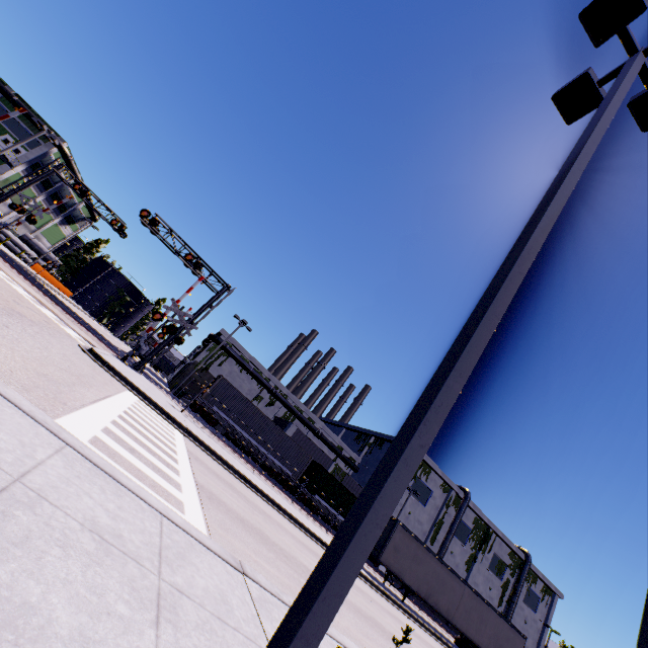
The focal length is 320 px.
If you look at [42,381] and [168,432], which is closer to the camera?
[42,381]

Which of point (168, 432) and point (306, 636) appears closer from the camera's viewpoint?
point (306, 636)

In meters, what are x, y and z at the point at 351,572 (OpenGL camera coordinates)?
(0.17, -1.54, -2.01)

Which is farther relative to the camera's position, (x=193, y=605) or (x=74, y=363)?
(x=74, y=363)

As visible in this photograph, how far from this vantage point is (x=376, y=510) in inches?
84.2

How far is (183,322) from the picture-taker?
72.9 ft

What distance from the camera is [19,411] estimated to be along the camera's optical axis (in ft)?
10.5

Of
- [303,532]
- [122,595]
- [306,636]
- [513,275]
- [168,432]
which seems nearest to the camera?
[306,636]

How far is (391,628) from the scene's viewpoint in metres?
10.8

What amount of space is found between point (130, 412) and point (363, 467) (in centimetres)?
4896

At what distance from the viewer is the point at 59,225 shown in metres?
58.3

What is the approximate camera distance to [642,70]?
5590 millimetres

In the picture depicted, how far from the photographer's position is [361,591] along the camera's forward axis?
43.2 ft

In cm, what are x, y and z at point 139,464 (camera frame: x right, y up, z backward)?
(-325, -246, -569)

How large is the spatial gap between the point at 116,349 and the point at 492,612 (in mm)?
35478

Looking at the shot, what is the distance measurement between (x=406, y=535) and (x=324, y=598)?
2478 centimetres

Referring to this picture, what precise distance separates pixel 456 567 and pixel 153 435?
56506mm

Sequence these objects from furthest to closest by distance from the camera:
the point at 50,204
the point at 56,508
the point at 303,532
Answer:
the point at 50,204 → the point at 303,532 → the point at 56,508

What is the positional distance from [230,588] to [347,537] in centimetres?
210

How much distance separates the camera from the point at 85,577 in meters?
1.92

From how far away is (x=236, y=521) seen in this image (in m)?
7.35

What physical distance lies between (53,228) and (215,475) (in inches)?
2691

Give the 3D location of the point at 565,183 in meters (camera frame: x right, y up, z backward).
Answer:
(2.81, 1.63, -3.77)
